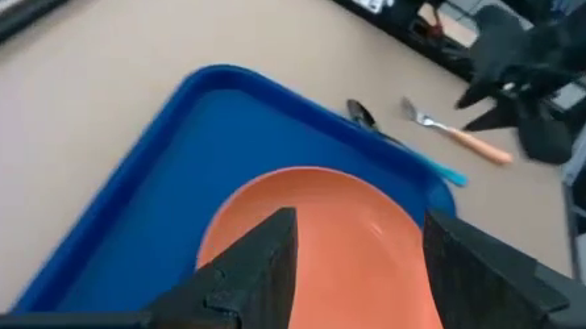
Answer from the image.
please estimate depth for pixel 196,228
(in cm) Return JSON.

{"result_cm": 44.6}

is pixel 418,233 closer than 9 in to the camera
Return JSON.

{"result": false}

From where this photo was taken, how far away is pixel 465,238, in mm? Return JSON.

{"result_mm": 83}

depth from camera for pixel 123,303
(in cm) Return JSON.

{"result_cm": 38.0}

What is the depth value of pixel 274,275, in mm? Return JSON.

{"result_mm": 78}

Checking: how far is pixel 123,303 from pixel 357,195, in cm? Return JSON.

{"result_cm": 26.2}

